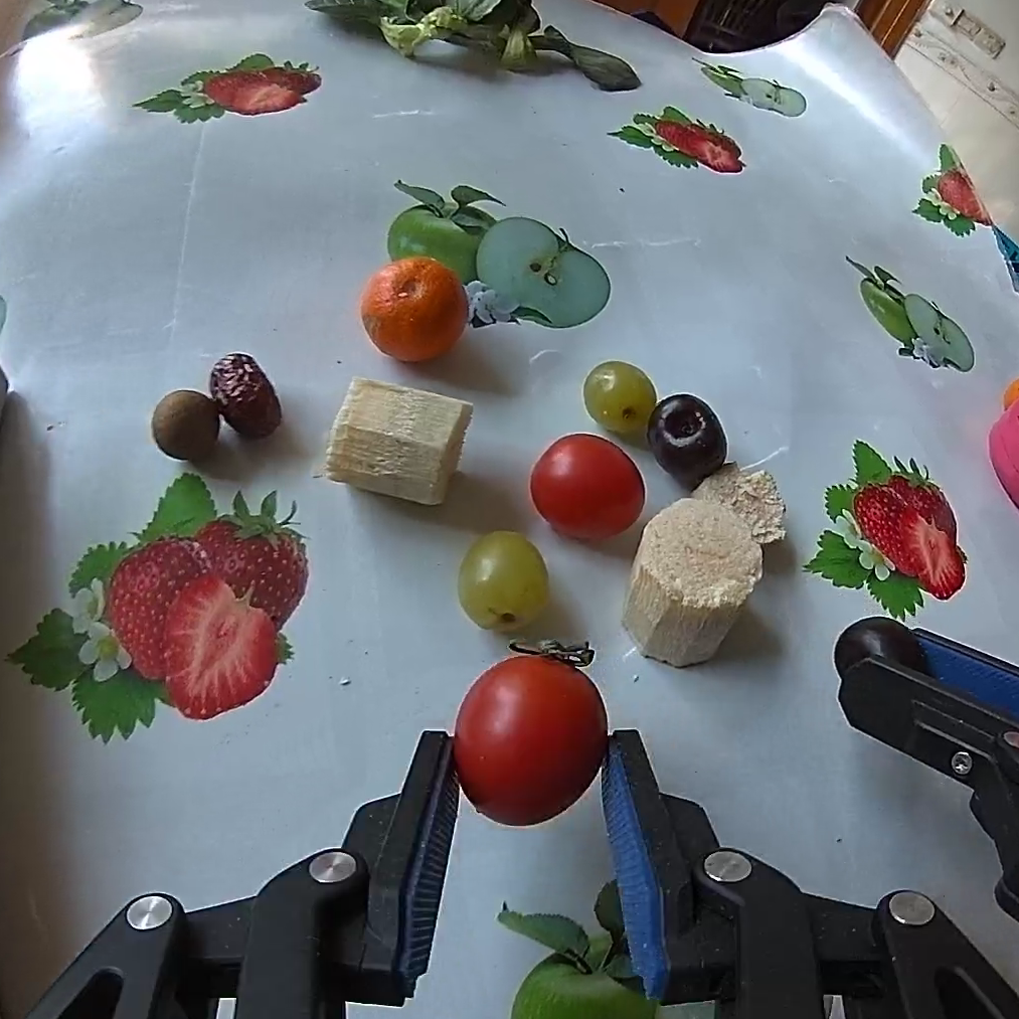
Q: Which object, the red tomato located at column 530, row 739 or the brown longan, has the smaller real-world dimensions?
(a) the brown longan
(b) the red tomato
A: a
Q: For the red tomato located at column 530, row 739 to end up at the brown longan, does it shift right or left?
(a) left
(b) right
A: a
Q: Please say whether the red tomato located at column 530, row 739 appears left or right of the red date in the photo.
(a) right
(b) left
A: a
